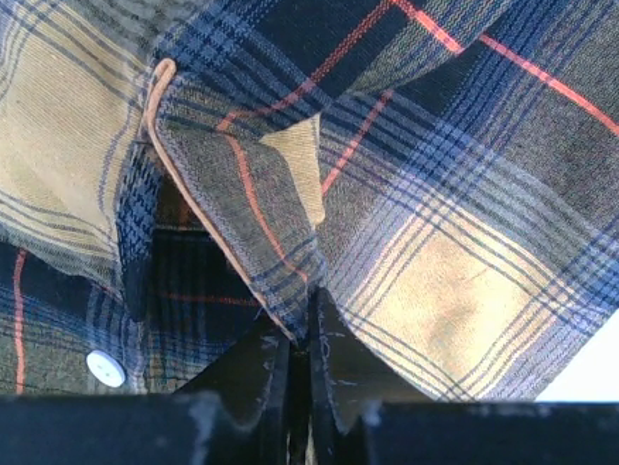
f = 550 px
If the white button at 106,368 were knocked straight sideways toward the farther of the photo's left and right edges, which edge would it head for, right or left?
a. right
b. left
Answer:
a. right
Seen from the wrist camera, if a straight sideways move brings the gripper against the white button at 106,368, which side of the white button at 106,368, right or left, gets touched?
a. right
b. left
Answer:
a. right
